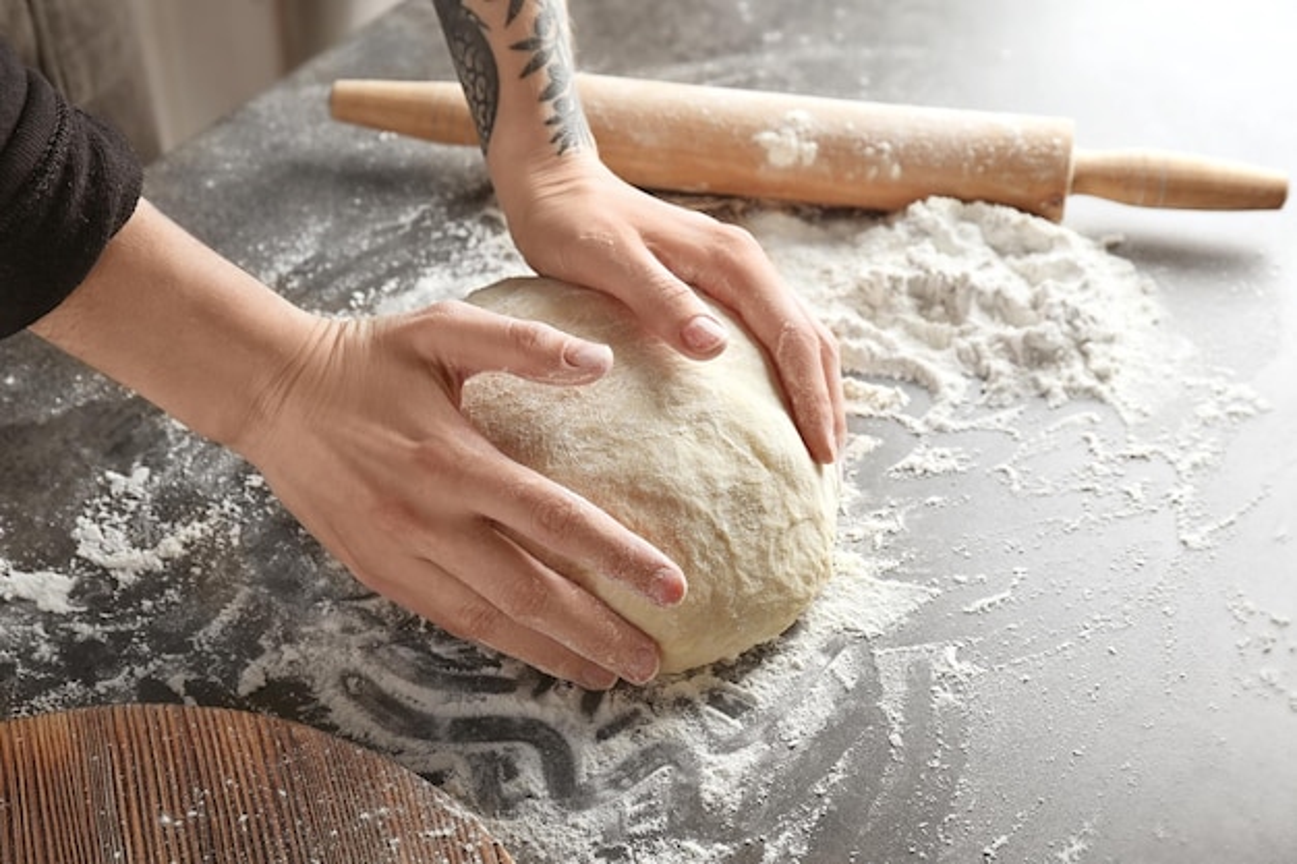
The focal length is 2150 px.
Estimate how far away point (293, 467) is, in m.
0.702
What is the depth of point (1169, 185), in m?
0.881
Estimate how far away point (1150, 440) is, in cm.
79.3
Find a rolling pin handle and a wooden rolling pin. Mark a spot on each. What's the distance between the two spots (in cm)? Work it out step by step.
Rolling pin handle: pixel (1175, 181), depth ≈ 88.1 cm
Wooden rolling pin: pixel (836, 150), depth ≈ 87.4 cm
Gap in the image plane ≈ 14.1 cm
Depth gap = 88.1 − 87.4 = 0.7 cm
Distance = √(gap in the image plane² + depth gap²) = √(14.1² + 0.7²) = 14.1 cm
